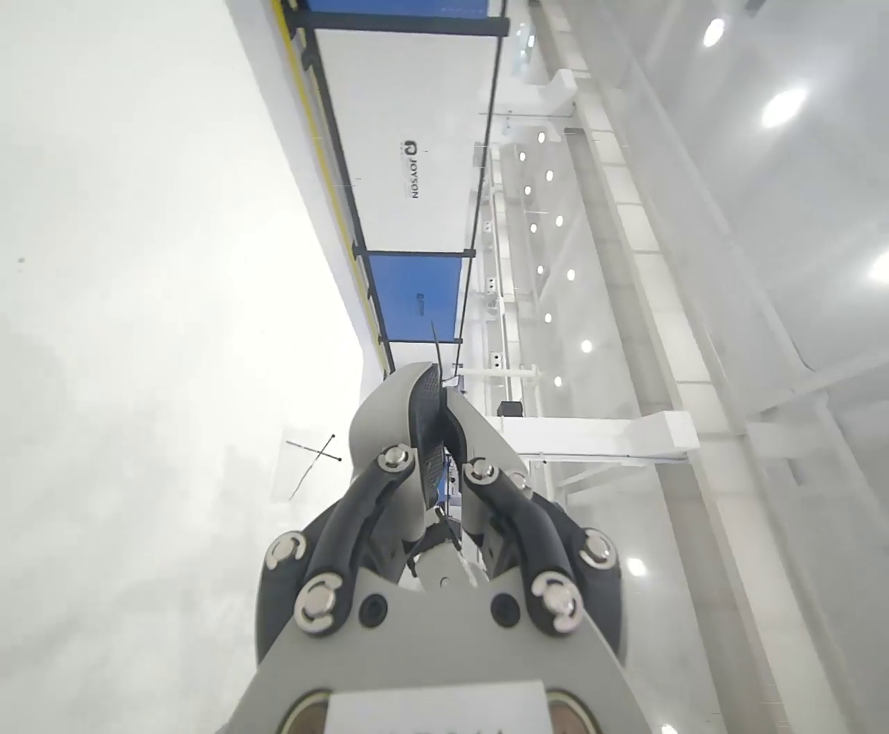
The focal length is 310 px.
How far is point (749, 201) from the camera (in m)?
2.791
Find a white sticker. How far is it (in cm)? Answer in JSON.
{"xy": [486, 707], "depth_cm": 4.6}
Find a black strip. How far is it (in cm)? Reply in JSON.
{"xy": [483, 167], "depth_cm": 200.3}
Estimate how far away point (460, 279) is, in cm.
274.0
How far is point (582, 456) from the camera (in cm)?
353.3
